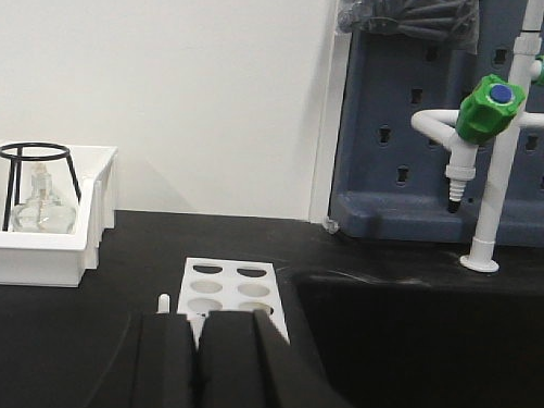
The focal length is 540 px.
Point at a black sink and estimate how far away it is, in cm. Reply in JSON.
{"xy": [414, 375], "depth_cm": 65.8}
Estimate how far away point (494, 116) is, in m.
0.434
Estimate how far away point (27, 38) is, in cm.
75.9
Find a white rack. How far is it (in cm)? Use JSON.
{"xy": [228, 283], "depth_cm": 38.8}
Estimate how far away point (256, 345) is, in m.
0.103
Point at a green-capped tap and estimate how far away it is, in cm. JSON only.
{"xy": [491, 104], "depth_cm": 43.1}
